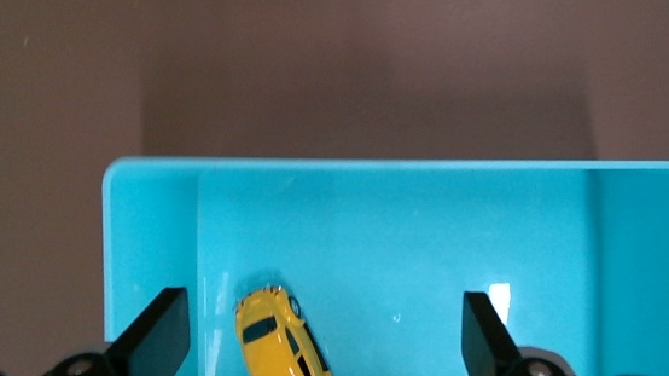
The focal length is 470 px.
the bin at pixel (646, 238) left-right offset relative to the gripper: right by 18.4 centimeters
remaining end effector advance to the bin at pixel (646, 238): 11.1 centimeters
